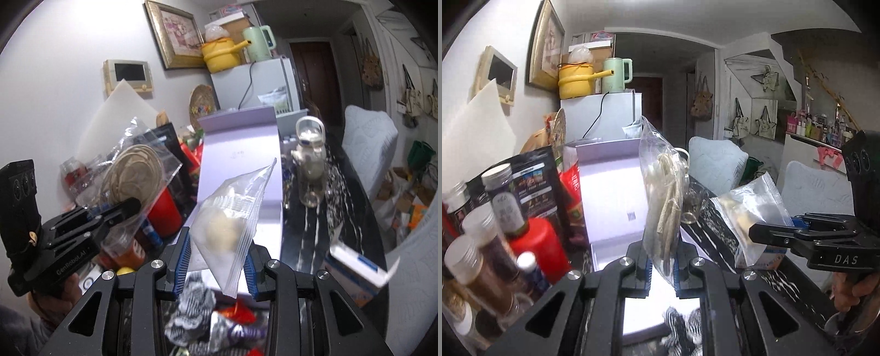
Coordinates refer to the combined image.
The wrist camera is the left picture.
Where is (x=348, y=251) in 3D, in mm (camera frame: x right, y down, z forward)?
(192, 95, 175)

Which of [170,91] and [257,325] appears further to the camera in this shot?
[170,91]

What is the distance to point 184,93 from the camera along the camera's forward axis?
83.1 centimetres

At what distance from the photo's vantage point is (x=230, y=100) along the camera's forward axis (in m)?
0.966

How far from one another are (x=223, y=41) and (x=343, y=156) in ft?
2.913

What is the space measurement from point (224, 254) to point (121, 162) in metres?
0.124

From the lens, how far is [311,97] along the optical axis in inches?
110.39

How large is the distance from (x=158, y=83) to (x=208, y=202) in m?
0.780

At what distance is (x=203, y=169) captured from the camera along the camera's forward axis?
47.3cm

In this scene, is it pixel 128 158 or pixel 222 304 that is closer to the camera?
pixel 128 158

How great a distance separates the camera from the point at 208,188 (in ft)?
1.471

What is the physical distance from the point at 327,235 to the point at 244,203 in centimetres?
32.6

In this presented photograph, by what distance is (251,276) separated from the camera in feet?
0.245

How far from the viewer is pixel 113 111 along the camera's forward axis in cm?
46.4

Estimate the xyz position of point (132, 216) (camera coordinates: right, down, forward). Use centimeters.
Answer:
(-9.1, 3.2, 16.8)

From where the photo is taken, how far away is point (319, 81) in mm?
2493

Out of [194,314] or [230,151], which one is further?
[230,151]
